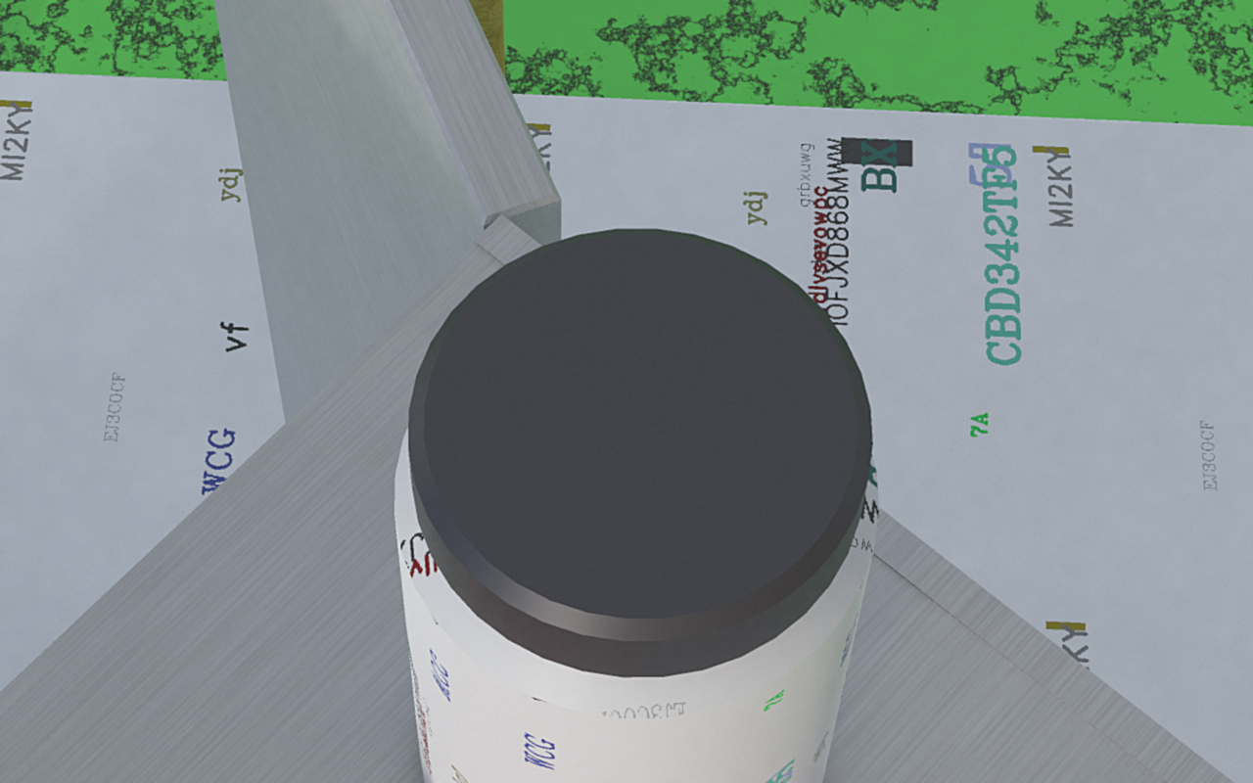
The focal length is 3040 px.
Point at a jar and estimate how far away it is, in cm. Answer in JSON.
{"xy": [633, 520], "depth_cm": 36.0}
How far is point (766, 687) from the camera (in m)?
0.373
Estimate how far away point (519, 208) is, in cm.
50.9
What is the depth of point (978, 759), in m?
0.464
